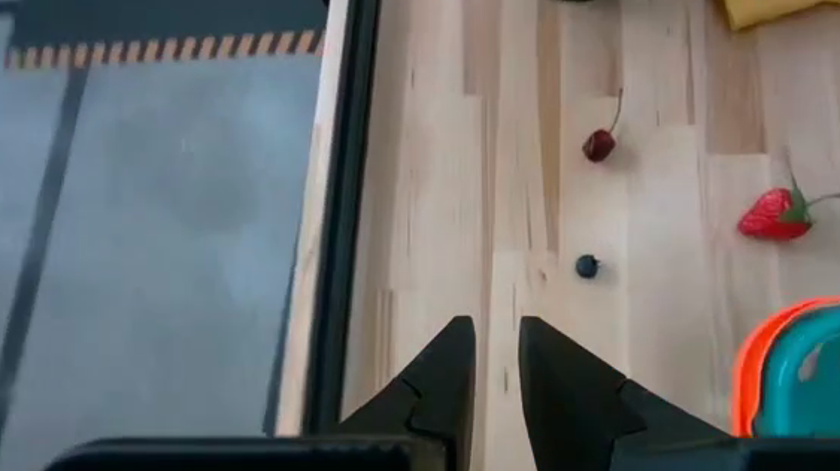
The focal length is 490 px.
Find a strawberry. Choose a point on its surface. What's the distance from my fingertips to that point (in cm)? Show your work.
Where the fingertips would meet: at (504, 342), depth ≈ 11.0 cm
Strawberry: at (776, 221), depth ≈ 27.9 cm
Forward = object depth − fingertip depth = 27.9 − 11.0 = 16.9 cm
Right of the fingertips ≈ 17.4 cm
Down from the fingertips ≈ -4.0 cm
Straight-line distance = √(forward² + right² + down²) = √(16.9² + 17.4² + (-4.0)²) = 24.6 cm
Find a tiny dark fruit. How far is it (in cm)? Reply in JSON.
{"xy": [587, 263], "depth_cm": 30.7}
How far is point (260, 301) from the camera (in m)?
1.241
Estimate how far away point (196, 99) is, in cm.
141.3
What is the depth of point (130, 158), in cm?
140.1
